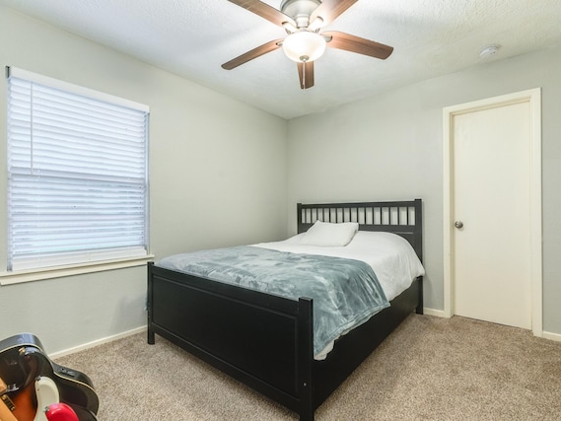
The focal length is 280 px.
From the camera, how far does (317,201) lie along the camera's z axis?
12.6 ft

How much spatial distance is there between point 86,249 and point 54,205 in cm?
41

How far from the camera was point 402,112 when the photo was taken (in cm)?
307

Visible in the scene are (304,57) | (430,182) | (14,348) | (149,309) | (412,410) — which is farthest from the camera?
(430,182)

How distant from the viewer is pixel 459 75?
2726 mm

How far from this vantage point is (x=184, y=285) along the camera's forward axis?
2053mm

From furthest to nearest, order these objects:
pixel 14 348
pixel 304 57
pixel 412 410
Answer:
pixel 304 57 > pixel 412 410 > pixel 14 348

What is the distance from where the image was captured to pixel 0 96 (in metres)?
1.97

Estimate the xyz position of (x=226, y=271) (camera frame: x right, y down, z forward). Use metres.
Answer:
(-0.35, 0.40, 1.87)

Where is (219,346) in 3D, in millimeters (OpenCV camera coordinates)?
(-384, 863, 1797)

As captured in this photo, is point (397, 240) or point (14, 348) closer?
point (14, 348)

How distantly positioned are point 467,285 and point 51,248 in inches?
145

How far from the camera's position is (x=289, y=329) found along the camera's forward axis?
1.43 m

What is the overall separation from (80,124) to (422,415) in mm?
3054

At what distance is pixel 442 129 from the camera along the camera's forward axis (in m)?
2.82

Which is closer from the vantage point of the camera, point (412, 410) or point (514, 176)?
point (412, 410)

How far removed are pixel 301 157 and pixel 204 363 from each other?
2.85m

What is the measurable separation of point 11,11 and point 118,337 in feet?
8.41

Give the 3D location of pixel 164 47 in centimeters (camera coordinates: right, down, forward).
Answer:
(-98, -137, 241)

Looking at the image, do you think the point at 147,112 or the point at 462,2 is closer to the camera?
the point at 462,2

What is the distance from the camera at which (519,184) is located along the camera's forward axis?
8.12ft

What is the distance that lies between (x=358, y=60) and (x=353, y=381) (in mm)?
2584

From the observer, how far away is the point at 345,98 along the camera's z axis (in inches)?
133
